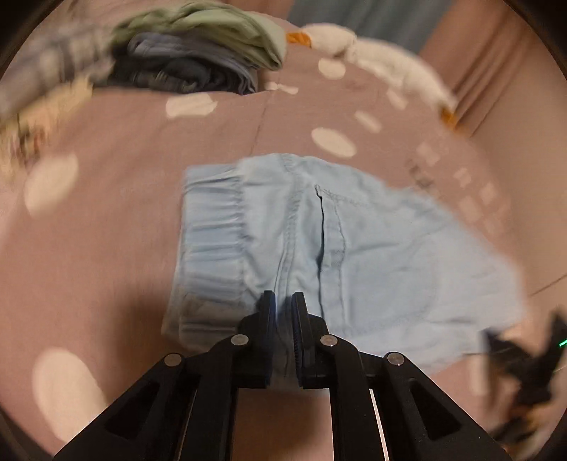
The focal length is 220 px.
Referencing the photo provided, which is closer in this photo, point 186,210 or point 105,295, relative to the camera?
point 105,295

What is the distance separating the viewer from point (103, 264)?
0.097 metres

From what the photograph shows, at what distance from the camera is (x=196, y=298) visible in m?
0.111

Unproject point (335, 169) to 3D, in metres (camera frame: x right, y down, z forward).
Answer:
(0.047, -0.064, 0.180)

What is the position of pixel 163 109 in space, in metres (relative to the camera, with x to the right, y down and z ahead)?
(-0.129, -0.145, 0.179)

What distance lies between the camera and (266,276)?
0.416 feet

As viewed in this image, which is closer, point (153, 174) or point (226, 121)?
point (153, 174)

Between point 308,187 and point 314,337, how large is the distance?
4.48 inches

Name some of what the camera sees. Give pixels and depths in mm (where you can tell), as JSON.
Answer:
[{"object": "white plush goose", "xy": [383, 60]}, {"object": "elastic waistband", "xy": [209, 234], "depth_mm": 128}, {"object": "light blue pants", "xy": [337, 241], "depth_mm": 145}]

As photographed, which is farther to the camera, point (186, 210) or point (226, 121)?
point (226, 121)

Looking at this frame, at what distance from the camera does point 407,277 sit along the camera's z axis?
15.7cm

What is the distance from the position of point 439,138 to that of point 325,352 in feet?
2.178

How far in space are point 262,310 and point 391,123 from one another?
1.662 ft

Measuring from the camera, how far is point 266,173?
0.161 m

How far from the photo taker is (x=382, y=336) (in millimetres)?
132

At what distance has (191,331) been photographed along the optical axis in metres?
0.103

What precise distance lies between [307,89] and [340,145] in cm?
18.5

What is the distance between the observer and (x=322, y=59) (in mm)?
356
